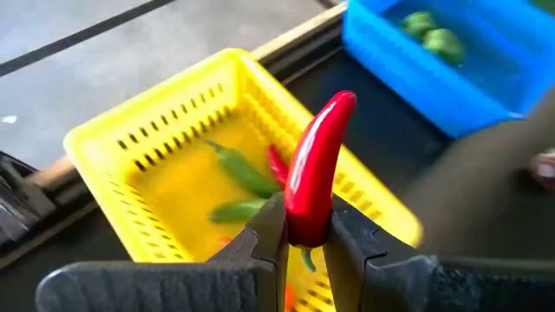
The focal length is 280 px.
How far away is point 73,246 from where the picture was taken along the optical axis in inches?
6.96

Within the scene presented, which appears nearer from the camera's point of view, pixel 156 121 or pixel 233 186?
pixel 156 121

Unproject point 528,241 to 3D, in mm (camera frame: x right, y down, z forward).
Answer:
(174, 58, 194)

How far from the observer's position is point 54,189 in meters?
0.18

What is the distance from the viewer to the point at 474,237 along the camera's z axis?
193mm

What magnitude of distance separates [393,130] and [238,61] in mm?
134

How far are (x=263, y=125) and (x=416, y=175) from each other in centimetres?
12.1

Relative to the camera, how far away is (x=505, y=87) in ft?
0.80

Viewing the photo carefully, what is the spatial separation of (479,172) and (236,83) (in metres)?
0.20

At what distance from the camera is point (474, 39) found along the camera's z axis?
0.25 m

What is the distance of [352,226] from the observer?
0.08 m

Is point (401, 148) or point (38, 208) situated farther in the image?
point (401, 148)

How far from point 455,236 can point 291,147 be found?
12.9 centimetres

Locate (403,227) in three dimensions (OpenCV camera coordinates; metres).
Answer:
(0.061, 0.034, 0.138)

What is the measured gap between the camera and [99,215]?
7.31 inches

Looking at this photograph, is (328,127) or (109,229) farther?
(109,229)

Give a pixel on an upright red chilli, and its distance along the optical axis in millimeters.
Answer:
[314, 169], 76 millimeters

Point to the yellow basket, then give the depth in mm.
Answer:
(165,130), 182 mm

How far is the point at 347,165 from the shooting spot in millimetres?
152
